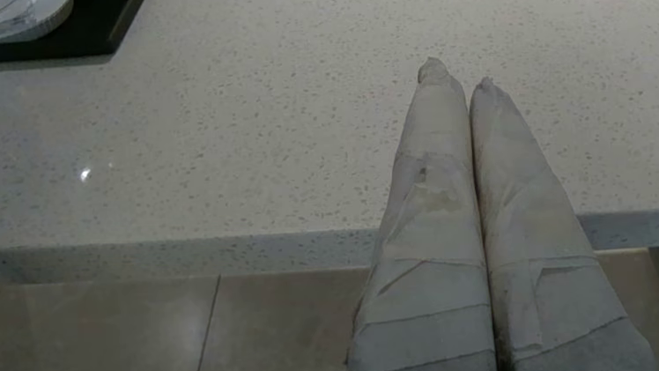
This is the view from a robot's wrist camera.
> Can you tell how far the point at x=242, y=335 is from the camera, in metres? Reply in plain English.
The point at x=242, y=335 is at a depth of 1.2 meters.
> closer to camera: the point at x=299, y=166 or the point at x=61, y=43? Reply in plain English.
Of the point at x=61, y=43 and the point at x=299, y=166, the one nearer the lens is the point at x=299, y=166.
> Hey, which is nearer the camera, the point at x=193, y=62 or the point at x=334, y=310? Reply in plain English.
Between the point at x=193, y=62 and the point at x=334, y=310, the one that comes first in depth is the point at x=193, y=62.
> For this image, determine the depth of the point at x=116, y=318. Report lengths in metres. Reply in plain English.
The camera sees the point at x=116, y=318 at a depth of 1.3 meters.
